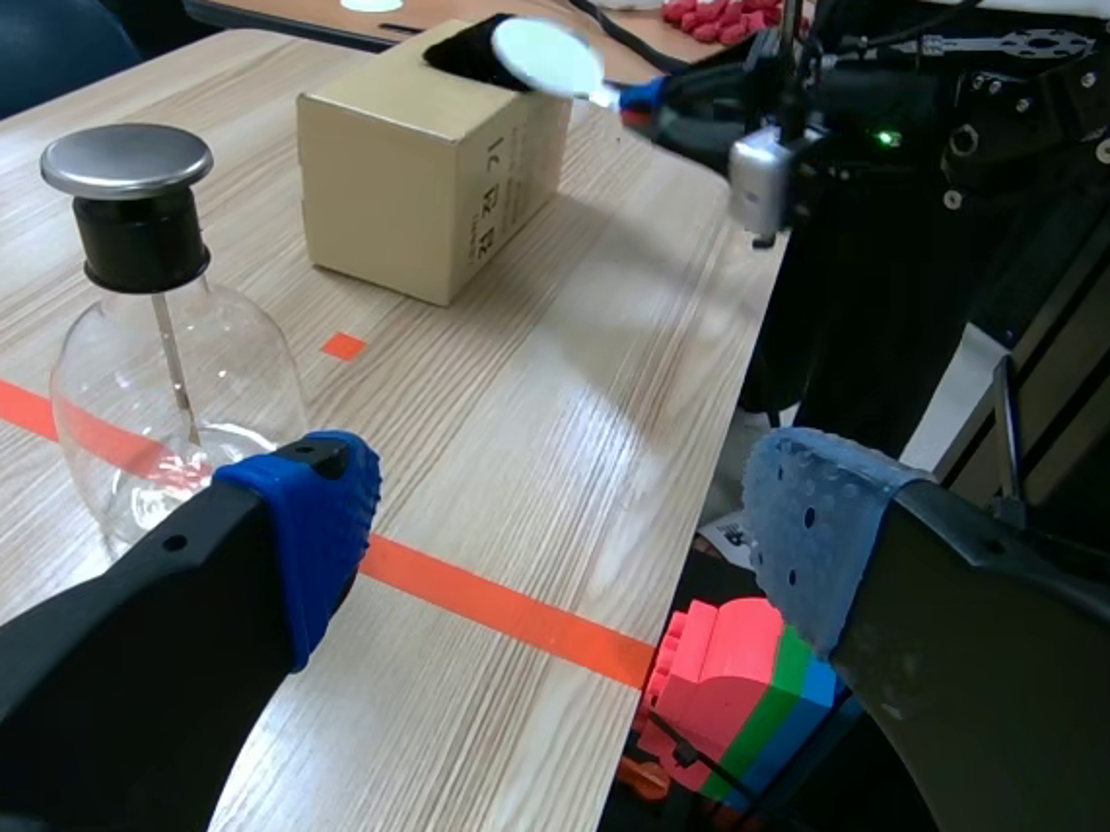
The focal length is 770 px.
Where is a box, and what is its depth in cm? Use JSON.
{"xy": [426, 168], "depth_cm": 39.9}
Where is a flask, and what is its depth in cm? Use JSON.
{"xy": [168, 401], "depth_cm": 26.5}
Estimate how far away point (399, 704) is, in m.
0.273
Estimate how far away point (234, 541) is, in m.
0.093
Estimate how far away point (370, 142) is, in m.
0.404
